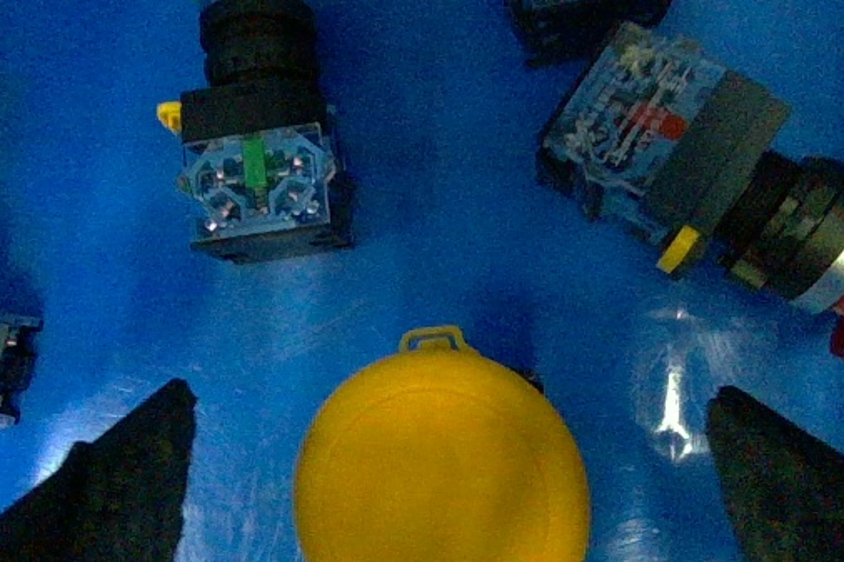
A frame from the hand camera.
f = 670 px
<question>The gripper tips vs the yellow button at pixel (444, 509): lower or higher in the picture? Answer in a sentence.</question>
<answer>The gripper tips are higher in the picture.</answer>
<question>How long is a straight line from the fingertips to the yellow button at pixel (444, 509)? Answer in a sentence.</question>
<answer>The yellow button at pixel (444, 509) sits 24 mm from the gripper's fingertips.</answer>
